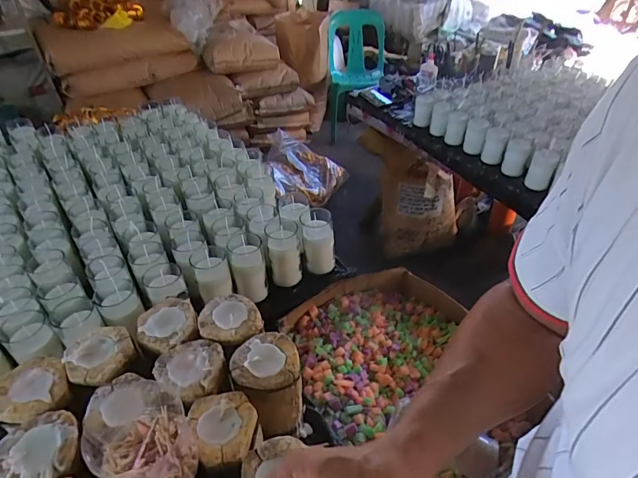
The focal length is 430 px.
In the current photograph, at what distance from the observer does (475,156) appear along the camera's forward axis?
4.613 feet

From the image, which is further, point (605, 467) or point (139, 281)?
point (139, 281)

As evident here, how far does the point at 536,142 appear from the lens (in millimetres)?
1234

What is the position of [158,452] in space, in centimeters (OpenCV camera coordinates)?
(-16.6, 22.1, 44.2)

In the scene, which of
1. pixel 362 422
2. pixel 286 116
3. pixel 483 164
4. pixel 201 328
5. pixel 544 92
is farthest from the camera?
pixel 286 116

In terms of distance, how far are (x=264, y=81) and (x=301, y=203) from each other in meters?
1.918

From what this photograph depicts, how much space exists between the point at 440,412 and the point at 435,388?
0.97 inches

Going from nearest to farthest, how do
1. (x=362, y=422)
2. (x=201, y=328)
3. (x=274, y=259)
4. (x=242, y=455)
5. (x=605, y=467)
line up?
1. (x=605, y=467)
2. (x=242, y=455)
3. (x=201, y=328)
4. (x=362, y=422)
5. (x=274, y=259)

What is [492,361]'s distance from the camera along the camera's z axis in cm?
38.1

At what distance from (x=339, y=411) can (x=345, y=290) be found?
28.2cm

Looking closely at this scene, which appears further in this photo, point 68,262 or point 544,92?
point 544,92

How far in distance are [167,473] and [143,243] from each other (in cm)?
47.4

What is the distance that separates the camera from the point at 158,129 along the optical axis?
1.164 m

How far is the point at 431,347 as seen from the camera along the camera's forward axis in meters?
0.864

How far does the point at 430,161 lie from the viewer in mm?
1470

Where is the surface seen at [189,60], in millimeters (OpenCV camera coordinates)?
(-682, -942, 2245)

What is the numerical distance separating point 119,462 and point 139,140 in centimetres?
89.4

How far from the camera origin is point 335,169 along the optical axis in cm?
238.1

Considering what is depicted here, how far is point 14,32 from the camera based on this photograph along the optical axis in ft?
6.264

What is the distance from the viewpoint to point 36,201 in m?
0.915

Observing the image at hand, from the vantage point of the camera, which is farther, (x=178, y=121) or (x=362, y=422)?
(x=178, y=121)

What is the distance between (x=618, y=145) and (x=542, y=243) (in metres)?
0.133

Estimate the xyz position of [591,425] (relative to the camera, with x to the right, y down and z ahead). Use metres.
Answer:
(0.148, 0.101, 0.231)
